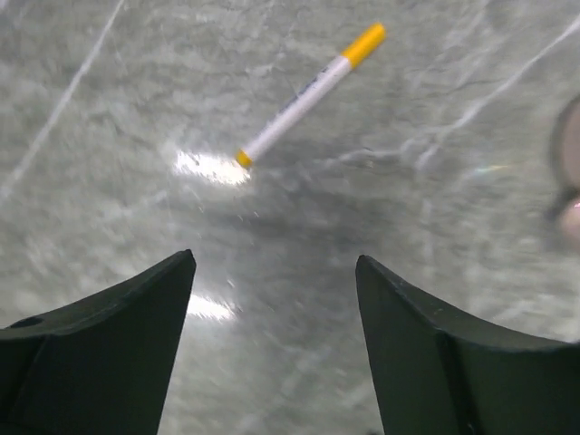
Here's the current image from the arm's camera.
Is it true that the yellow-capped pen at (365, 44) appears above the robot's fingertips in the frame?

yes

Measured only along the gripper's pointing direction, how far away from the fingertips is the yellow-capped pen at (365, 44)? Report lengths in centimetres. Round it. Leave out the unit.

14

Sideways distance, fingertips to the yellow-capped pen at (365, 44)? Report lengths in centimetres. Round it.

5 right

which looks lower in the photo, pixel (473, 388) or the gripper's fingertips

pixel (473, 388)

